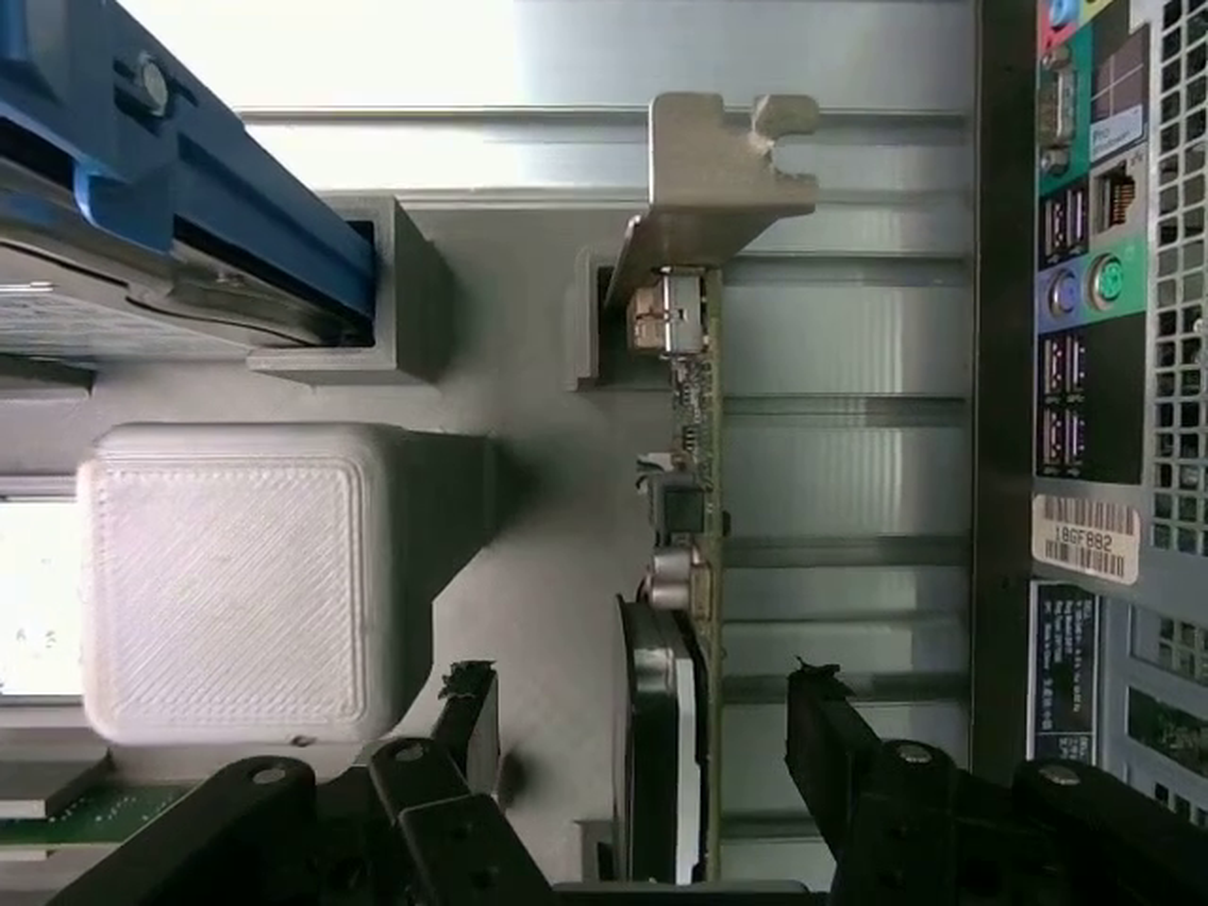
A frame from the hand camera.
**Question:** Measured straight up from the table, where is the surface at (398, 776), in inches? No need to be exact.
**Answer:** It's 4 inches up.

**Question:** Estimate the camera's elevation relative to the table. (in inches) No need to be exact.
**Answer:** The camera is at 8 inches.

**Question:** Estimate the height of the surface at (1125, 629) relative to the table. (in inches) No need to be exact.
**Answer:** Its height is 1 inch.

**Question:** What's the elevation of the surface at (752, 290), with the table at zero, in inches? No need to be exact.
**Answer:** It's 0 inches up.

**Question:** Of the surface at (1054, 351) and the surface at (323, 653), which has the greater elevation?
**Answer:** The surface at (323, 653) is higher.

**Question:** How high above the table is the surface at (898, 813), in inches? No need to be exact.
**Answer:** Its height is 5 inches.

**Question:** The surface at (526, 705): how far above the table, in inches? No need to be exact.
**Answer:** Its height is 0 inches.

